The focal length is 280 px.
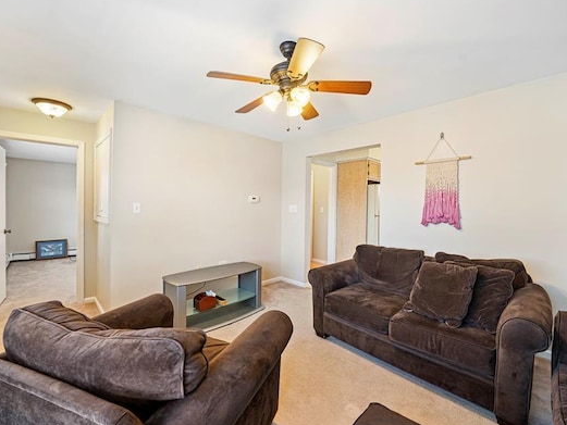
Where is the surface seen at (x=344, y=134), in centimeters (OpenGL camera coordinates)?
(83, 106, -383)

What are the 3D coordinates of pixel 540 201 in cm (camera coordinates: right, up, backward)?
(220, 9, -237)

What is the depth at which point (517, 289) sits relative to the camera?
2064 mm

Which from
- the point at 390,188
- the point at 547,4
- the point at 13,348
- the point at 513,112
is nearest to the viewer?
the point at 13,348

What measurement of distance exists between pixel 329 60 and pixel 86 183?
3333 mm

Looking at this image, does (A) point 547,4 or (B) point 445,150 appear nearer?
(A) point 547,4

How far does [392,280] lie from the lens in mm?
2684

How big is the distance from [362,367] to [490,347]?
0.93m

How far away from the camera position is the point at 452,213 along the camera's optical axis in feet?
9.28

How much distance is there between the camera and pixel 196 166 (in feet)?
12.1

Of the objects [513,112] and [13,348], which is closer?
[13,348]

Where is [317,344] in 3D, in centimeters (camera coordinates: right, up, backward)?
(32, -124, -262)

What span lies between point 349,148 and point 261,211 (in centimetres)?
165

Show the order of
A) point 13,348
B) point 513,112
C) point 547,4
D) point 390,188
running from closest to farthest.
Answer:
point 13,348, point 547,4, point 513,112, point 390,188

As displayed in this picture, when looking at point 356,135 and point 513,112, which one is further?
point 356,135

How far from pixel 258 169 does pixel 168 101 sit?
1693 mm

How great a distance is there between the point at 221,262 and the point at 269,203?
4.03 ft

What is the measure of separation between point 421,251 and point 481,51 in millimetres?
1677

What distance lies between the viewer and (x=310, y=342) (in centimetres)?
264

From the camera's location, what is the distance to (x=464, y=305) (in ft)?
6.46

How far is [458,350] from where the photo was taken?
180cm

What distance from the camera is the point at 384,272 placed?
2.75 metres

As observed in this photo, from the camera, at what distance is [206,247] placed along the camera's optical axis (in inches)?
150
